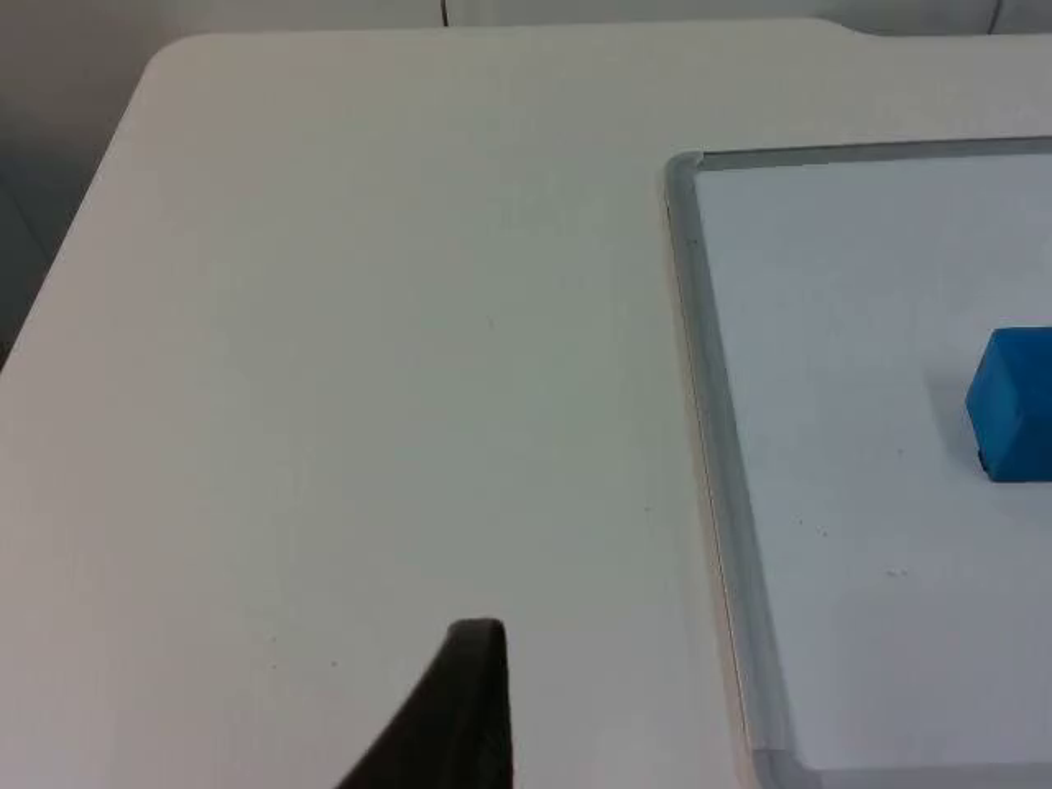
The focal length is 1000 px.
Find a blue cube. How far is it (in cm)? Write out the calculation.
Pixel: (1010, 403)
Edges: (1008, 327), (1008, 482)
Apparent span = 482 - 327 = 155 px
True span ≈ 6.7 cm
Depth = focal length * true span / apparent span = 1000 * 6.7 / 155 = 43.2 cm
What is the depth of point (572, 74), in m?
0.678
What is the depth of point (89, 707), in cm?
39.7
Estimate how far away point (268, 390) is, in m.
0.504
